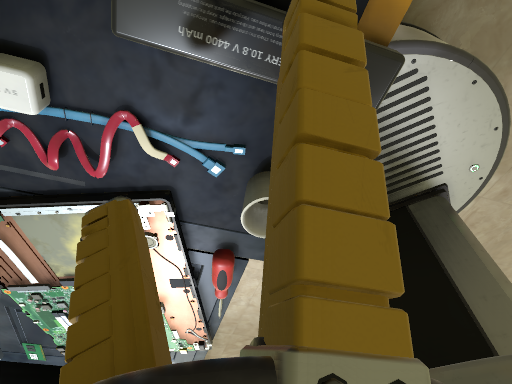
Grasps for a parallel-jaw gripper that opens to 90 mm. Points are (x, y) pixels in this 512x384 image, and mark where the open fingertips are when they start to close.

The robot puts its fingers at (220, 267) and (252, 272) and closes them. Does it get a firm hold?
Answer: No

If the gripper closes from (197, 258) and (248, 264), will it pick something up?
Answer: Yes

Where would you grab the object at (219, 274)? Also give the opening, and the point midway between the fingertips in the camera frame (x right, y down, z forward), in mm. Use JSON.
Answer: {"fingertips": [[204, 270], [241, 271]], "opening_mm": 48, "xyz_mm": [-43, 103, 394]}

